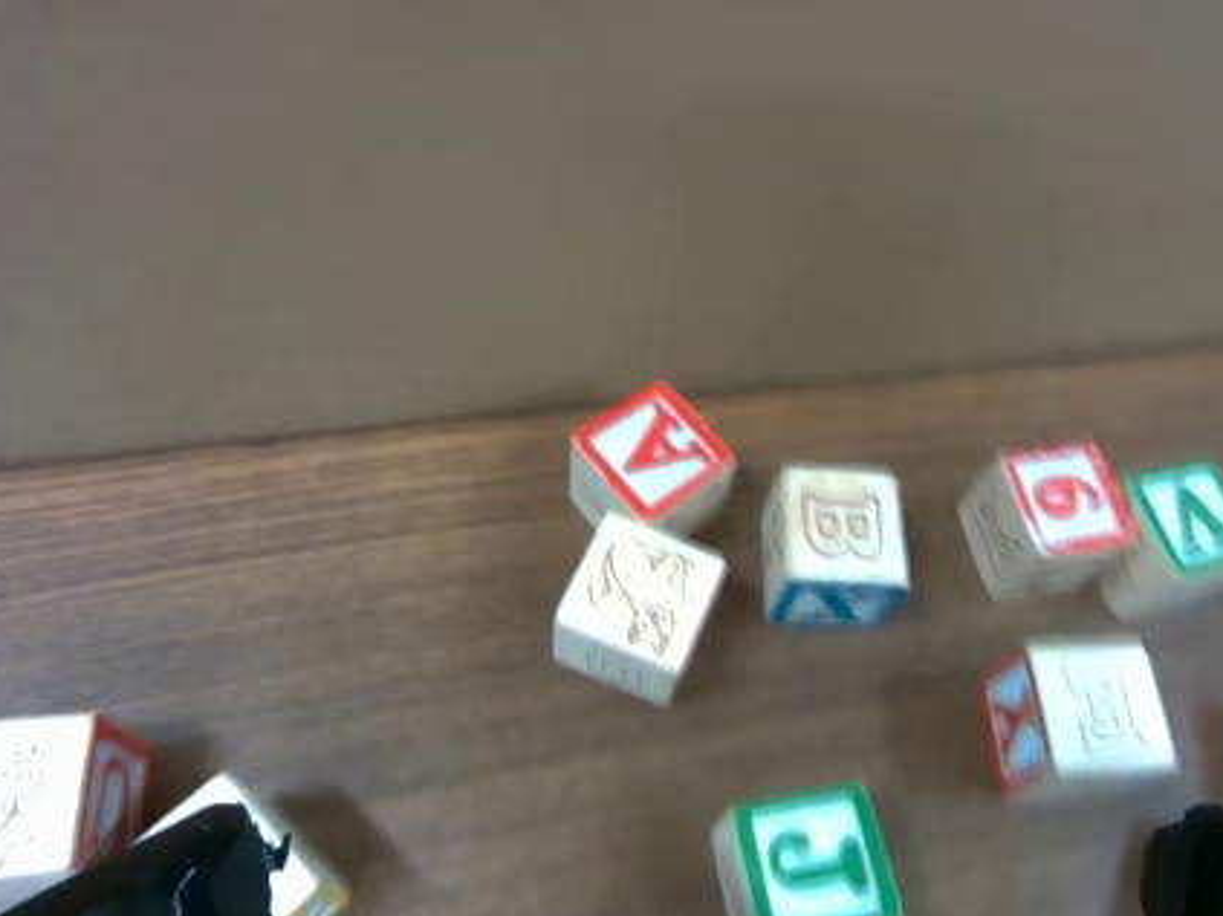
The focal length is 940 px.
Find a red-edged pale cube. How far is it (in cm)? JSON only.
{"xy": [24, 784], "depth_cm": 17.4}
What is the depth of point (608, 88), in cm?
18.2
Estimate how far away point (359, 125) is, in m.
0.177
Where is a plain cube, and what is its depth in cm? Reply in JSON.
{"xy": [649, 576], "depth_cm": 21.1}
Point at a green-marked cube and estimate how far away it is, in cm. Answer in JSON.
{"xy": [802, 862], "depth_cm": 18.9}
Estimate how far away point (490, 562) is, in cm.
24.2
